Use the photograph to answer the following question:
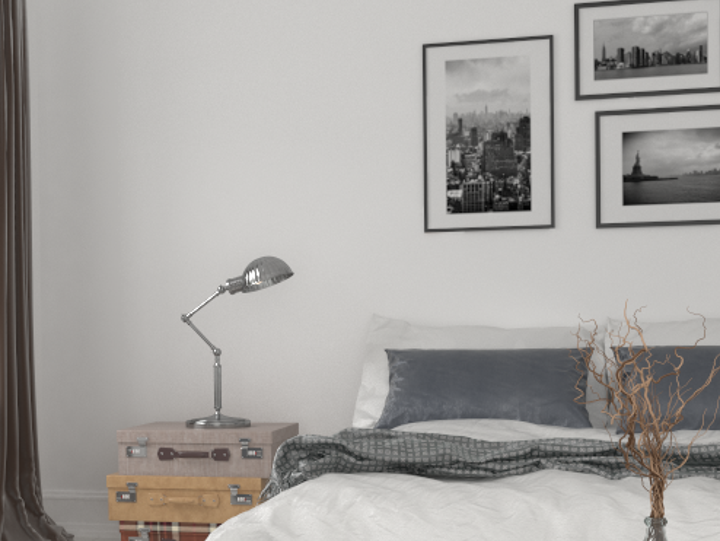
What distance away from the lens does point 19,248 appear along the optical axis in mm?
5448

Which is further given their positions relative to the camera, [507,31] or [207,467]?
[507,31]

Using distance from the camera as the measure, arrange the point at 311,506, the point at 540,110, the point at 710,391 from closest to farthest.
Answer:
the point at 311,506 < the point at 710,391 < the point at 540,110

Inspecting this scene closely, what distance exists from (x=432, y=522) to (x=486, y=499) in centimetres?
16

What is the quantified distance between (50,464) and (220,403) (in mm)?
1128

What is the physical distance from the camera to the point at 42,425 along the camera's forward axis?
19.5 feet

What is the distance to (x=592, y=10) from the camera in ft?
18.4

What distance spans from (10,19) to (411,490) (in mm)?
3052

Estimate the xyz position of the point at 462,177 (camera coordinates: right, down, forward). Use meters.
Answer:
(0.43, -0.40, 5.67)

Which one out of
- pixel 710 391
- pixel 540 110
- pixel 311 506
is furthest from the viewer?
pixel 540 110

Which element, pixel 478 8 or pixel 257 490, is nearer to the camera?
pixel 257 490

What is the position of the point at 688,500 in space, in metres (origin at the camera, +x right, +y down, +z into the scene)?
(0.82, 0.58, 3.33)

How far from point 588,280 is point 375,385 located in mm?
1018

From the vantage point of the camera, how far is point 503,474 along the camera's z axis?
373 centimetres

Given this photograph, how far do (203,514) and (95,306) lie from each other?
4.33 ft

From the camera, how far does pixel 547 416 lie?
4.89 meters

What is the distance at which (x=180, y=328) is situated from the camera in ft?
19.2

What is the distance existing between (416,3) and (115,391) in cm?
219

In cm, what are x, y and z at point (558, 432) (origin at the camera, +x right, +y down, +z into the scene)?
(71, 59, 475)

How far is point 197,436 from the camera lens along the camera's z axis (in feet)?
16.6

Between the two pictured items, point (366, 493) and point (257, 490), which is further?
point (257, 490)

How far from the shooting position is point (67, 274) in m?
5.94

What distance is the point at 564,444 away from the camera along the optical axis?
385cm
